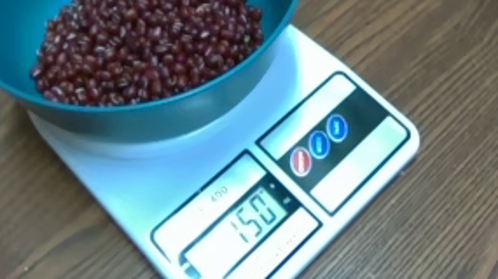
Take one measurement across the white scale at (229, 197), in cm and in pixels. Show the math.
Physical size ≈ 15.1 cm
Edges: (126, 233), (329, 54)
Size in the image = sqrt((329 - 126)^2 + (233 - 54)^2) = 271 px
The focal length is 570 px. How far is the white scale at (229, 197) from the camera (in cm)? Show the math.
Distance = focal length * physical size / size in the image = 570 * 15.1 / 271 = 31.8 cm
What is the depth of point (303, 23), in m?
0.377
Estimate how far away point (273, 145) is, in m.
0.304
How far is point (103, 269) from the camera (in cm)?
29.1
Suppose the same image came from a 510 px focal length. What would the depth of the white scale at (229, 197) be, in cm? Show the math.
Distance = focal length * physical size / size in the image = 510 * 15.1 / 271 = 28.4 cm
